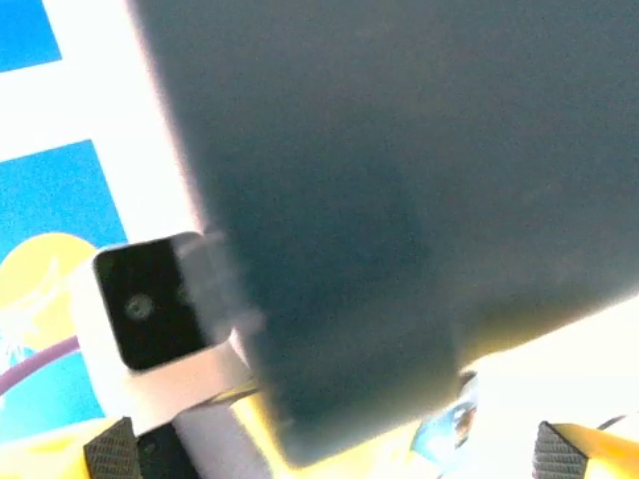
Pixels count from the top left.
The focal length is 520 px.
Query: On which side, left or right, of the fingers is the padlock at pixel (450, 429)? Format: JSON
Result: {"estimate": "right"}
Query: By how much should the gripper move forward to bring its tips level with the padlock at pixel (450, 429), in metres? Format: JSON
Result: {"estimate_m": 0.016}
